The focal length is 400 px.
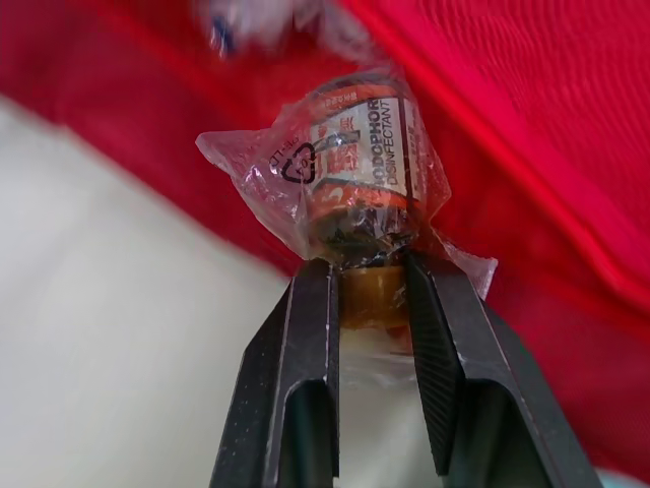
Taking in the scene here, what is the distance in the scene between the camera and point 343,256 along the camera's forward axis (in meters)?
0.093

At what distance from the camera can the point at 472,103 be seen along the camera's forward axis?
0.342 feet

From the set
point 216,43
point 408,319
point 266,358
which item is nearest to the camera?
point 266,358

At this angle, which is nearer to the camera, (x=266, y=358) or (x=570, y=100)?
(x=266, y=358)

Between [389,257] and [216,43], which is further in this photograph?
[216,43]

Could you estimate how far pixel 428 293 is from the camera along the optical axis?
0.078 metres

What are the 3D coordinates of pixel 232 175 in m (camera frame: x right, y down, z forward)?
(-0.025, -0.019, 0.107)

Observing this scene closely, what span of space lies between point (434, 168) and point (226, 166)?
0.180ft

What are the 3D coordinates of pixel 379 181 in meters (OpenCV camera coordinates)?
(0.012, -0.015, 0.091)

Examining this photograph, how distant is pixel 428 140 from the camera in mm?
102

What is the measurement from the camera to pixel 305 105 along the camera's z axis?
101mm

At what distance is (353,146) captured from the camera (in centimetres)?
9.3

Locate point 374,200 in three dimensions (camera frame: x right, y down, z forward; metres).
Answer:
(0.011, -0.010, 0.089)

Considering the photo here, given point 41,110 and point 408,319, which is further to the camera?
point 41,110

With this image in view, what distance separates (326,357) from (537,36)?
10.7 centimetres

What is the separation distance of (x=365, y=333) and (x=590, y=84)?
0.300 ft

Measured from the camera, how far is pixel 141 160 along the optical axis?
0.422 feet

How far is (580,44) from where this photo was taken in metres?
0.109

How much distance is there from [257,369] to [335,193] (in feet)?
0.147

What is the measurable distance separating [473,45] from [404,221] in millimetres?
58

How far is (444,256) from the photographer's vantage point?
105mm

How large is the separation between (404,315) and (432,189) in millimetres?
32

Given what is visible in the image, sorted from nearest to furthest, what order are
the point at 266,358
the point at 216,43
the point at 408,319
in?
1. the point at 266,358
2. the point at 408,319
3. the point at 216,43
